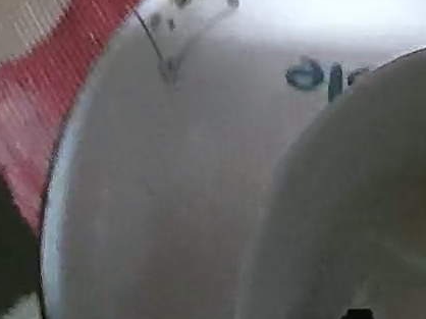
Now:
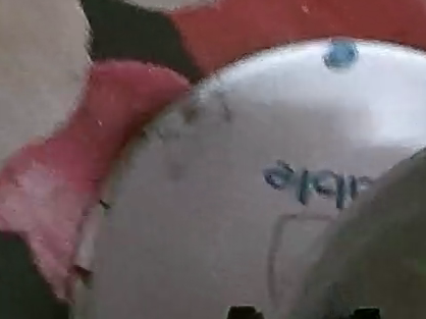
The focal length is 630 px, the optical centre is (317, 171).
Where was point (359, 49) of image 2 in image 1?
out of view
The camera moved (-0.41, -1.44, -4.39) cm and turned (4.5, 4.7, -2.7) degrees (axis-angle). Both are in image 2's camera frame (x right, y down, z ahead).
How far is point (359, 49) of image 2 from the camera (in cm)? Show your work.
Same point in image 1: out of view, so can't triangulate
Depth by eye: about 21.0 cm
